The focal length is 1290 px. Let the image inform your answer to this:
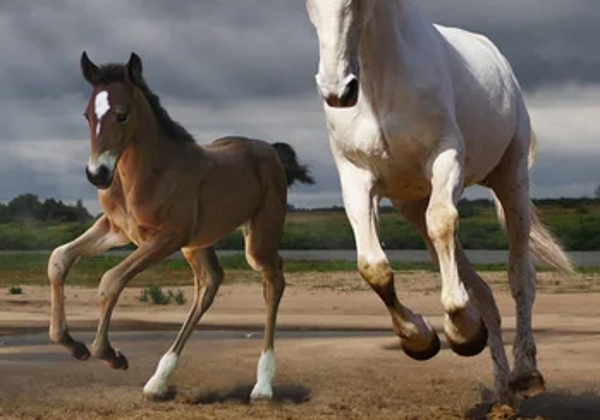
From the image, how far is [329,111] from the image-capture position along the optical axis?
305 inches

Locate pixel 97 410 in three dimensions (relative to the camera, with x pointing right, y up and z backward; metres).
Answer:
(-1.51, -1.49, -9.71)

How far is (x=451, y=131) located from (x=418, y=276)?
23075mm

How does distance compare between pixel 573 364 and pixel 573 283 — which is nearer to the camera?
pixel 573 364

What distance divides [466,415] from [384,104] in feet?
9.17

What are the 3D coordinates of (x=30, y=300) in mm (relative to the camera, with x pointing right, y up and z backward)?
(-4908, -1638, -23626)

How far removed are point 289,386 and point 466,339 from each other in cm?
374

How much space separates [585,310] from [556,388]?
9.66m

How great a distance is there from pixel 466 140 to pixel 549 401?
9.28ft

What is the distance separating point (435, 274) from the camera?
31.7 m

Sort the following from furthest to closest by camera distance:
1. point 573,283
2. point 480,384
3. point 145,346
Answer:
point 573,283 → point 145,346 → point 480,384

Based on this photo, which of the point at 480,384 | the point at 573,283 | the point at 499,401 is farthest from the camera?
the point at 573,283

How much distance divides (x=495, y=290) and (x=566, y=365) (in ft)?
48.9

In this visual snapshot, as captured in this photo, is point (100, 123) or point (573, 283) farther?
point (573, 283)

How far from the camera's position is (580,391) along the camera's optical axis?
10.7 meters

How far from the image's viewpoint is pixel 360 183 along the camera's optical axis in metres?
7.58

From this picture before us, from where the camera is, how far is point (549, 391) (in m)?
10.7

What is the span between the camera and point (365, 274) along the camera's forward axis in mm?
7347

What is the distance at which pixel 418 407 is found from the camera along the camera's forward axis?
9854 mm

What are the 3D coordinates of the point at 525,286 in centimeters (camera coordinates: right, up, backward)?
(165, -56, -949)

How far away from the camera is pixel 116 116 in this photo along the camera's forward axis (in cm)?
1023

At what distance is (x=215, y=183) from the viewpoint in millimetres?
10865

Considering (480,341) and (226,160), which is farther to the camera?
(226,160)
